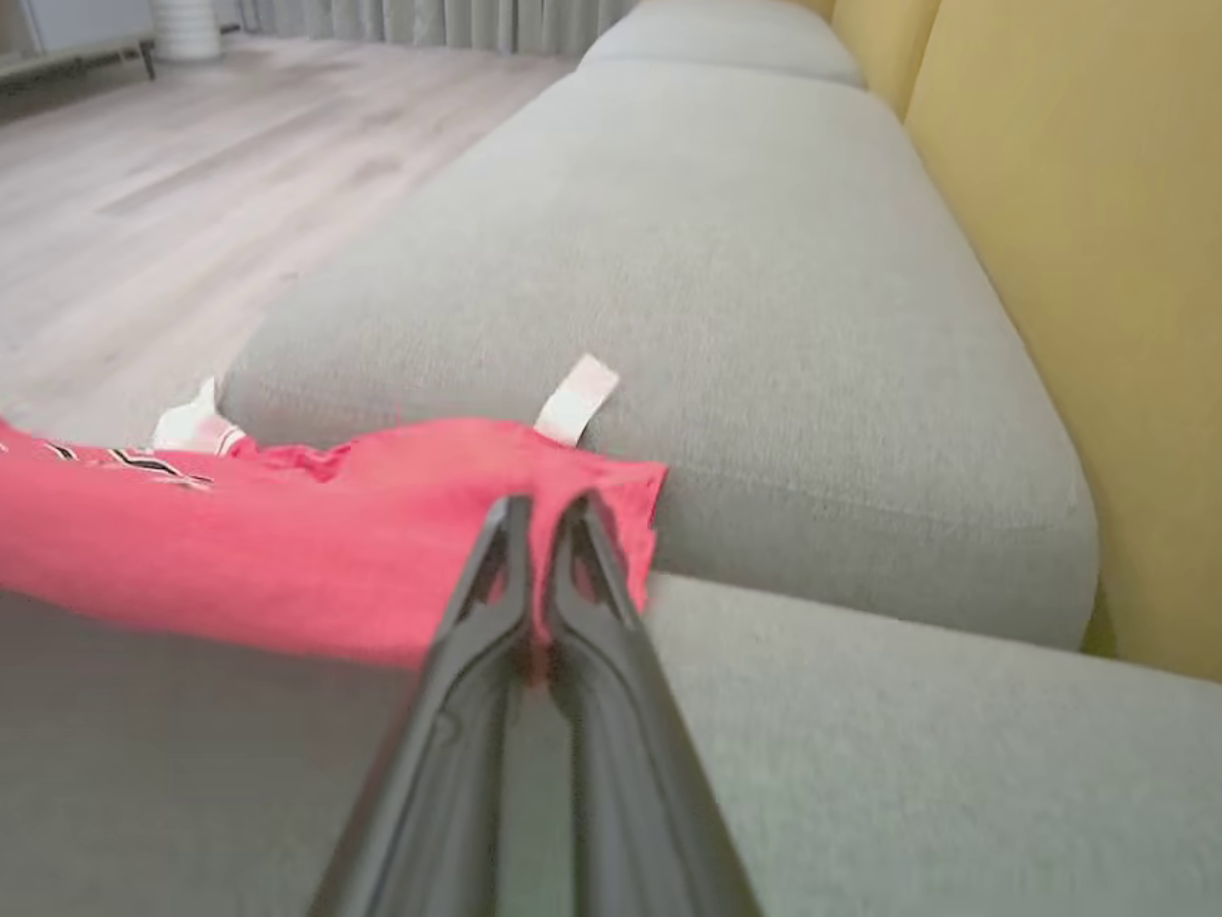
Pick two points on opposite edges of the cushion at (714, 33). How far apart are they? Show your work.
Physical span ≈ 51.1 cm
Edge pixels: (613, 26), (841, 43)
Apparent span = sqrt((841 - 613)^2 + (43 - 26)^2) = 229 px
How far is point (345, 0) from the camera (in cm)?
314.0
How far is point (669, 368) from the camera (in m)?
0.415
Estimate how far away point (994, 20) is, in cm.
81.6
